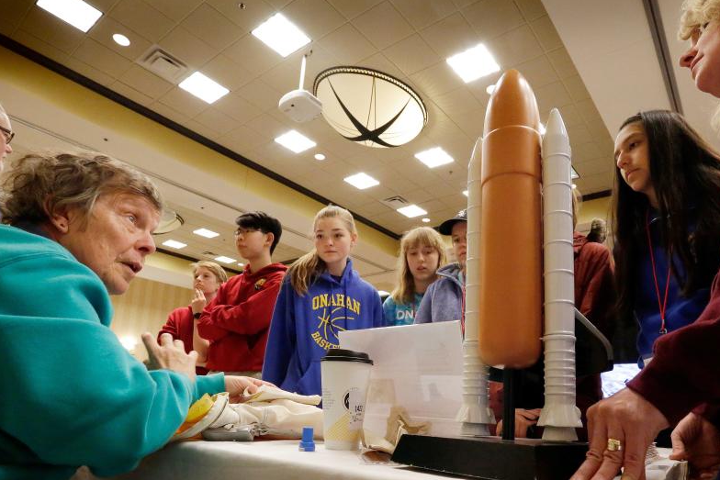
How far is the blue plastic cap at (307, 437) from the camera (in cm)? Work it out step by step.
Endpoints: (307, 426), (307, 451)
True size: about 4.3 cm
Size in the image = 451 - 426 = 25 px
Focal length: about 460 px
Depth = focal length * true size / size in the image = 460 * 4.3 / 25 = 79.1 cm
